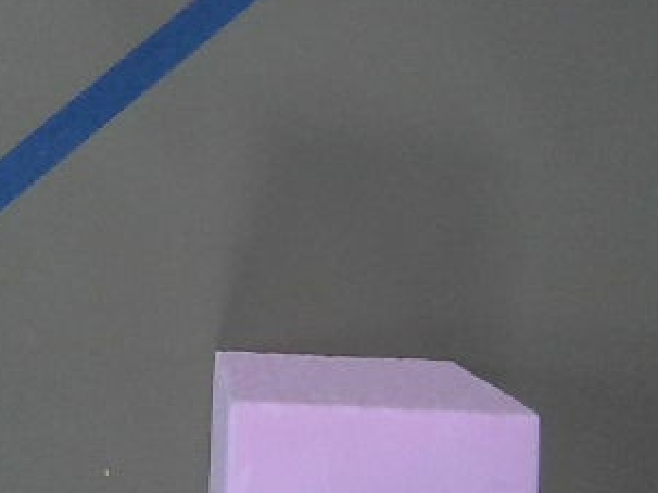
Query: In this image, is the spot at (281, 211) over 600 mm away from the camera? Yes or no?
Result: No.
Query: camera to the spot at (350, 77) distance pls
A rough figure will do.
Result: 255 mm.
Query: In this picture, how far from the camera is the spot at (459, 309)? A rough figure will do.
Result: 261 mm.
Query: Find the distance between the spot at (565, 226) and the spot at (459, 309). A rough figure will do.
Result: 35 mm.
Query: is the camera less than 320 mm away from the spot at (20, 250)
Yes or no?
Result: Yes.
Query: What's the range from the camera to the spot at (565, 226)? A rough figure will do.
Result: 265 mm.
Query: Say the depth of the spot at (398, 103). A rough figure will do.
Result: 257 mm.
